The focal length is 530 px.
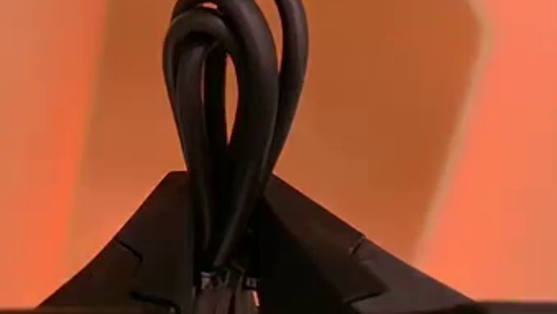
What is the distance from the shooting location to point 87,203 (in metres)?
0.175

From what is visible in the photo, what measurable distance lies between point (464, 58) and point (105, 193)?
0.387 feet

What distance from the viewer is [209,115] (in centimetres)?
9.3

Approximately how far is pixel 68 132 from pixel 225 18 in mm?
107

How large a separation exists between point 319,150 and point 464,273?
5.9cm

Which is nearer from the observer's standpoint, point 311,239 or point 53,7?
point 311,239

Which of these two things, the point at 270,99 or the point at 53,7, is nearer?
the point at 270,99

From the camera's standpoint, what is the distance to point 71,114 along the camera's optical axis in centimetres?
16.8

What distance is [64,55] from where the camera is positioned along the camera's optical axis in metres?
0.164

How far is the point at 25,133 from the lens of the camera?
0.566ft

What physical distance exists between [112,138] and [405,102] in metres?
0.091

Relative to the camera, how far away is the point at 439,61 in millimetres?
162

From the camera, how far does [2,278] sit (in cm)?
18.7

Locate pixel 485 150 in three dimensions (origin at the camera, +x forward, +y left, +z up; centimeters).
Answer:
(17.0, -6.0, 0.3)

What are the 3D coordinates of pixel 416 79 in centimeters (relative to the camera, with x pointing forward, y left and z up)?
(16.4, -3.9, 2.3)

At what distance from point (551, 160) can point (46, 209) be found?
0.524 feet

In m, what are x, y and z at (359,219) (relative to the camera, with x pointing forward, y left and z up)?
(0.175, -0.024, -0.019)

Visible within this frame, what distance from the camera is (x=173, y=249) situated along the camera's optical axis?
71 mm

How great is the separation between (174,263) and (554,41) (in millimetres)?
139

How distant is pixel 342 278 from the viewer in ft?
0.222

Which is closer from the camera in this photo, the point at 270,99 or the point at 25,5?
the point at 270,99
